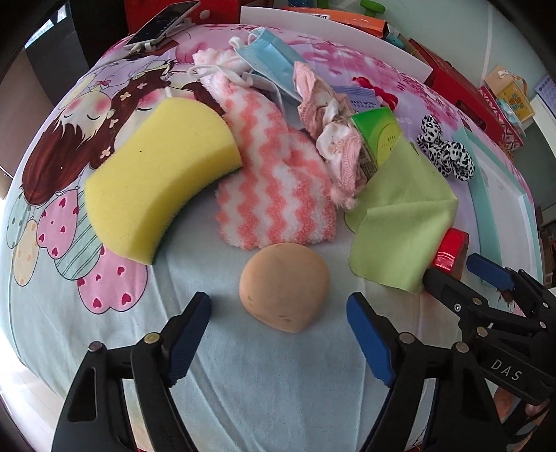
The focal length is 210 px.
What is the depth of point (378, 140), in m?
0.121
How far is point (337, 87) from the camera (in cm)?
16.4
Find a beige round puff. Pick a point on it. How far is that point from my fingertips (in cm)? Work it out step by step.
Where the fingertips would meet: pixel (276, 295), depth ≈ 13.1 cm
Beige round puff: pixel (285, 290), depth ≈ 10.6 cm
Ahead = object depth − fingertip depth = 10.6 − 13.1 = -2.5 cm
Right of the fingertips ≈ 0.5 cm
Down from the fingertips ≈ -0.9 cm
Total distance = √(ahead² + right² + down²) = √((-2.5)² + 0.5² + (-0.9)²) = 2.7 cm
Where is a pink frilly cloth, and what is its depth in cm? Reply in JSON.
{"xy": [330, 121], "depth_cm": 11.4}
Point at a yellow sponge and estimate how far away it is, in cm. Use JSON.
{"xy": [156, 194], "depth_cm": 9.1}
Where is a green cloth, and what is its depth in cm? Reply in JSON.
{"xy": [399, 222], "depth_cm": 12.3}
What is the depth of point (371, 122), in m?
0.119
